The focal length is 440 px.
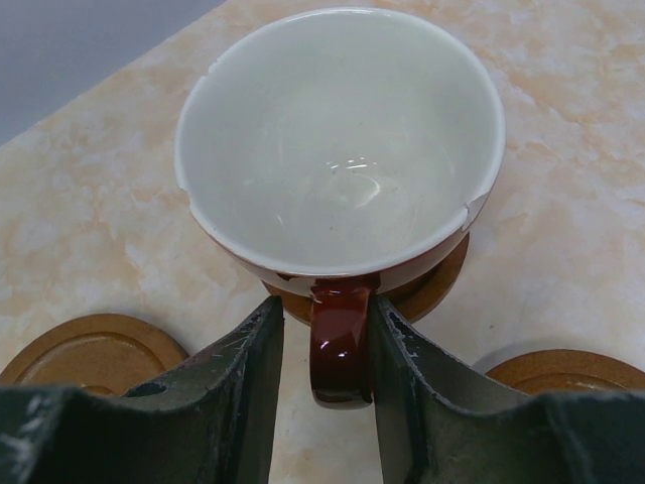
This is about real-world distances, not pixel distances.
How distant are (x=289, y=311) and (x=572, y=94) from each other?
20.0 cm

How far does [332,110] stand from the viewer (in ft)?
0.645

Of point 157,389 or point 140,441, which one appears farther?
point 157,389

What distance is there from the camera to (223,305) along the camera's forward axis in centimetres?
22.2

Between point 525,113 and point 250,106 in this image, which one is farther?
point 525,113

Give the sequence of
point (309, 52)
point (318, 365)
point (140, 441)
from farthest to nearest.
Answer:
point (309, 52), point (318, 365), point (140, 441)

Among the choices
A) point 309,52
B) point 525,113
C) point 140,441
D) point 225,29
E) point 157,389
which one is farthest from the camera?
point 225,29

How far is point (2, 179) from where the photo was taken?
0.280 m

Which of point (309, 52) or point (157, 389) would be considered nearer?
point (157, 389)

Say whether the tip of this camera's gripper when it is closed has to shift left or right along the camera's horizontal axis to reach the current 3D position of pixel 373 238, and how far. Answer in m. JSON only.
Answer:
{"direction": "right", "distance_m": 0.023}

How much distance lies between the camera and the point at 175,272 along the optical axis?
0.768 ft

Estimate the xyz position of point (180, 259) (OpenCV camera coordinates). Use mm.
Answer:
(-76, 10, 237)

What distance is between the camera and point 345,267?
0.125 m

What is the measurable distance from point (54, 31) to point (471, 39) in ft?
0.940

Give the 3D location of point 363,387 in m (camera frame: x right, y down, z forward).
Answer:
(0.012, 0.042, 0.126)

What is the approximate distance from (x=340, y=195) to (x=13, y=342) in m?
0.188

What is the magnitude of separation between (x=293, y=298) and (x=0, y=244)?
0.184 m

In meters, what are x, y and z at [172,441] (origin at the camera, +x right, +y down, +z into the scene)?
(-0.016, 0.022, 0.047)

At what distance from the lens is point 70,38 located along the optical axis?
1.049 feet

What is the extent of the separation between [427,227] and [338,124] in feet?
0.210

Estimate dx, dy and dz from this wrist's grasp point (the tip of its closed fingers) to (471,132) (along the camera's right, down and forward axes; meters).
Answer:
(0.051, -0.060, 0.003)

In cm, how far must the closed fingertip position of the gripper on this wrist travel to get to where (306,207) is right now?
7.8

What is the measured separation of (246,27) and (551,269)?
250 millimetres

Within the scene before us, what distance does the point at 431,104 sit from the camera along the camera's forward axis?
0.561 ft

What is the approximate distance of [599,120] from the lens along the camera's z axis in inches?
9.15

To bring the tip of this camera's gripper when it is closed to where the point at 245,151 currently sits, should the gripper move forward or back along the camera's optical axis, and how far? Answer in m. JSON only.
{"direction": "forward", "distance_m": 0.037}

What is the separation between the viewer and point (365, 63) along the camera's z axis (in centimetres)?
17.8
